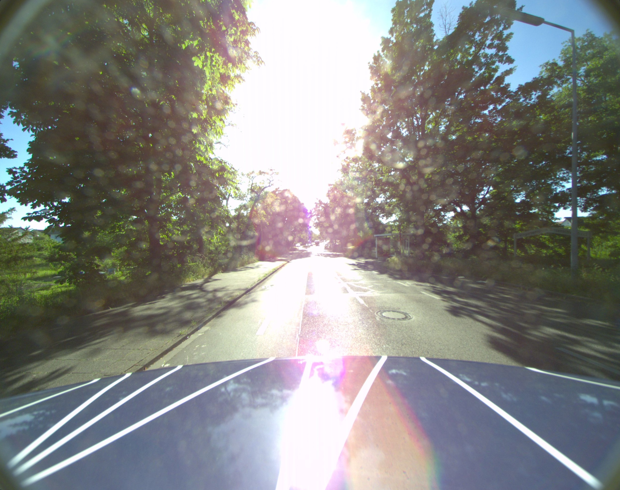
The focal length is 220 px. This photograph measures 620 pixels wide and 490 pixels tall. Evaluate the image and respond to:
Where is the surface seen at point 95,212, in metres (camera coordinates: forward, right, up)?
(6.24, -6.19, 1.00)

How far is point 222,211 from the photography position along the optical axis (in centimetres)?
1168

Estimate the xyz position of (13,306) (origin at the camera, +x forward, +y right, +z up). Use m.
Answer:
(4.48, -6.12, -1.22)

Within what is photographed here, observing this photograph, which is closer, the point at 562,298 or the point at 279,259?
the point at 562,298

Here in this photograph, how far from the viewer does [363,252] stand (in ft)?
90.4

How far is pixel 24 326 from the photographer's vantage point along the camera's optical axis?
4.05m

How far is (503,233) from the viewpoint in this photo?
20270 mm

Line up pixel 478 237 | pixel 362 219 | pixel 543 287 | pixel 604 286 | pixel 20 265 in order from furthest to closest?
pixel 362 219, pixel 478 237, pixel 20 265, pixel 543 287, pixel 604 286

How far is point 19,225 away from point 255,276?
7.96 m

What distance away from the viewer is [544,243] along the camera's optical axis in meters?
21.4

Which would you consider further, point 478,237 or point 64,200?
point 478,237

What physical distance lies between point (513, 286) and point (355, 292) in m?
5.67

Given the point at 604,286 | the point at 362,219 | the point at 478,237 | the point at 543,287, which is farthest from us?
the point at 362,219

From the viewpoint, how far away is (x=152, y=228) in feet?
30.0

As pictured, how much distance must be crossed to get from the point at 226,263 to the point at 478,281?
13.4 meters

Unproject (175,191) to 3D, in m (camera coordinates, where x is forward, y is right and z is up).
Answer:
(6.50, -4.06, 1.68)

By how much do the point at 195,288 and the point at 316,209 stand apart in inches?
1625

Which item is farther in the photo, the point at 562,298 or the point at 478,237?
the point at 478,237

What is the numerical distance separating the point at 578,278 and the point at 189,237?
14668mm

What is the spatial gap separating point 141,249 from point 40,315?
6.14 metres

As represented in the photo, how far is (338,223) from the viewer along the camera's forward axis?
44363 mm

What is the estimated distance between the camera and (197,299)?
6663 millimetres

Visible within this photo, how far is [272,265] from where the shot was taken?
58.1 feet
